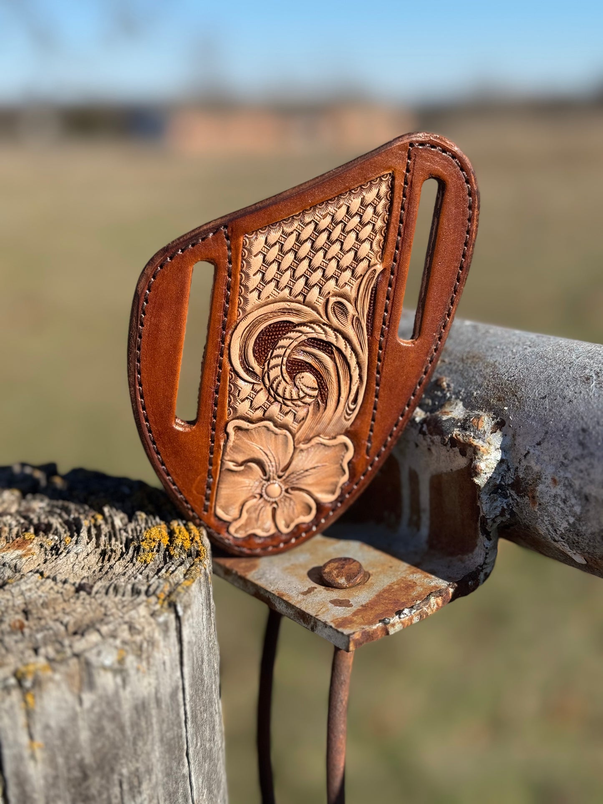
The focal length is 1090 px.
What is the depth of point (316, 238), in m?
0.312
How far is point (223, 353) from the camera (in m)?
0.314
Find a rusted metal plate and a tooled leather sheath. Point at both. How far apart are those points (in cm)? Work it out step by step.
Rusted metal plate: pixel (334, 605), depth: about 31.0 cm
Tooled leather sheath: pixel (299, 342), depth: about 32.0 cm
Gap in the image plane: about 7.6 cm
Depth gap = 32.0 - 31.0 = 1.0 cm
Distance = sqrt(gap in the image plane^2 + depth gap^2) = sqrt(7.6^2 + 1.0^2) = 7.7 cm
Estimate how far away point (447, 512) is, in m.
0.339
